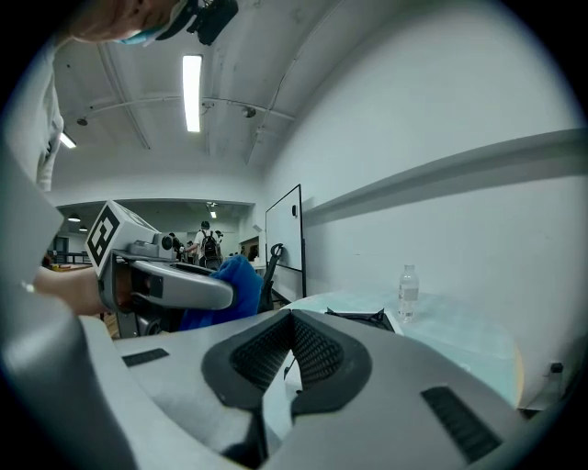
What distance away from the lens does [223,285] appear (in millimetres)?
106

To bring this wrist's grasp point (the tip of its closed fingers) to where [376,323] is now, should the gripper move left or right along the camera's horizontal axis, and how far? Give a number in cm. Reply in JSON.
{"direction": "right", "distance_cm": 25.3}

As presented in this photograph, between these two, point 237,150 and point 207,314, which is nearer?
point 207,314

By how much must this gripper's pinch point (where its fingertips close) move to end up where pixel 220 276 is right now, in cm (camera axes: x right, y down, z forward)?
(-5.9, -1.8, 1.0)

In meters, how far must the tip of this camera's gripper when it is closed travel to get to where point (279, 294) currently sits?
2.653

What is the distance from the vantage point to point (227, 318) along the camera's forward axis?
0.341 ft

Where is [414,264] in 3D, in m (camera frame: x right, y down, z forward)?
(0.770, 0.164, 0.707)

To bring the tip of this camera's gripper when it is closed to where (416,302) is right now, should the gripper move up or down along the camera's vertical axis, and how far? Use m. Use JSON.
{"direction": "down", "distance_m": 0.191}

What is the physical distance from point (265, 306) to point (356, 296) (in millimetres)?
999

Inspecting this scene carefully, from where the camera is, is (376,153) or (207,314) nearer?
(207,314)

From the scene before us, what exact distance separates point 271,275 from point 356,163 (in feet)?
4.429

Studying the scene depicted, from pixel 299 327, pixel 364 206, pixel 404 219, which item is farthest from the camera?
pixel 364 206

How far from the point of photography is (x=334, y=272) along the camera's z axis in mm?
1377

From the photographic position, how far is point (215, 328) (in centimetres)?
6.6

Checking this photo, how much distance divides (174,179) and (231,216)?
2546 mm

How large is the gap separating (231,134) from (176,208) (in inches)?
131.20

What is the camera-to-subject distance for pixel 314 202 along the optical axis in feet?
4.723

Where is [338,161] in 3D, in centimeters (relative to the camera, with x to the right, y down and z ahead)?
(40.1, -69.5, 110.5)

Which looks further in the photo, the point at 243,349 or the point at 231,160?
the point at 231,160

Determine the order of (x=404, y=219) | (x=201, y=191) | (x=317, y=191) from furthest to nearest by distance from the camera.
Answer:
(x=201, y=191) → (x=317, y=191) → (x=404, y=219)

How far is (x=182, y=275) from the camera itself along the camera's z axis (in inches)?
3.74

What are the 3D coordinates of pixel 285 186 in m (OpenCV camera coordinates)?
(-0.130, -0.829, 2.110)

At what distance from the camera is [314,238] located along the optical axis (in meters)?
1.688

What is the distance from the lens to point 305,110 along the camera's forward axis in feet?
5.066

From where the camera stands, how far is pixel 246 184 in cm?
306.0

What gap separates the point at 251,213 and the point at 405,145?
340.0cm

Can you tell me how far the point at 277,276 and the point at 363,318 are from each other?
97.79 inches
